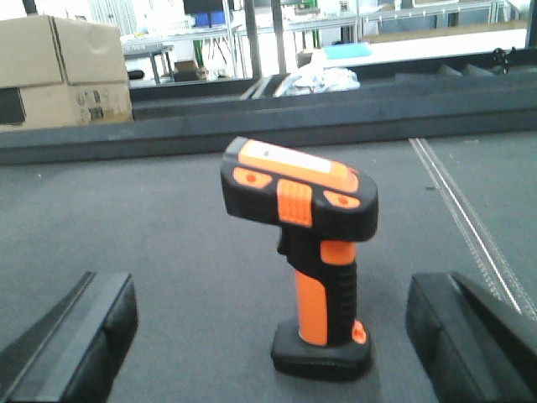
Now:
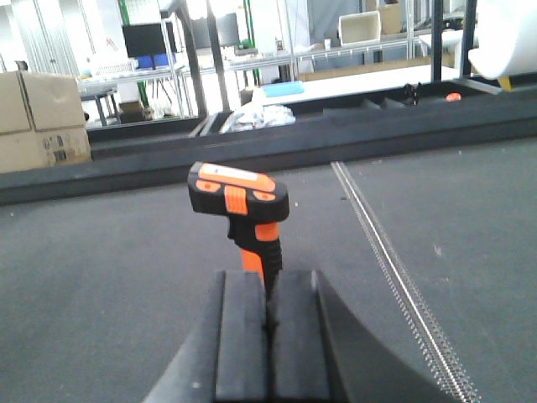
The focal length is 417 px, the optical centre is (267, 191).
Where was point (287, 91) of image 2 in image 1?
[351, 53]
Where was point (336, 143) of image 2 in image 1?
[418, 114]
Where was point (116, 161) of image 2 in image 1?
[153, 123]
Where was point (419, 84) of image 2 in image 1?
[513, 49]
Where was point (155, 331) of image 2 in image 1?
[171, 362]
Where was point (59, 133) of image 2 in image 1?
[97, 88]
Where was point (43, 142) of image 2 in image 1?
[77, 97]
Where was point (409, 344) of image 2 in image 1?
out of view
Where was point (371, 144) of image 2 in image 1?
[464, 119]
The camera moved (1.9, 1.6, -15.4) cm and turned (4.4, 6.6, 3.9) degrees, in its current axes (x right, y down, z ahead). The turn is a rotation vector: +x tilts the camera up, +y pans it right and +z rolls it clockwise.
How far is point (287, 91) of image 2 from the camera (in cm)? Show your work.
Same point in image 1: (351, 53)
Lens distortion: small
Without the rotation = (351, 53) rotated by (-4.4, -6.6, -3.9) degrees = (293, 86)
Shift in x = 293 - 287 = 6 px, too small to triangulate
Depth by eye ≈ 230.1 cm
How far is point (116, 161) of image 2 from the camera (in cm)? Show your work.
Same point in image 1: (153, 123)
Lens distortion: small
Without the rotation = (153, 123) rotated by (-4.4, -6.6, -3.9) degrees = (97, 163)
Shift in x = 97 - 116 = -19 px
Pixels from centre = 97 - 267 = -170 px
Depth = (focal length × move right - pixels from centre × move ahead) / shift = (417 × 1.9 - (-170) × (-15.4)) / (-19) = (792.3 - 2618) / (-19) = -1825.7 / (-19) = 96.1 cm
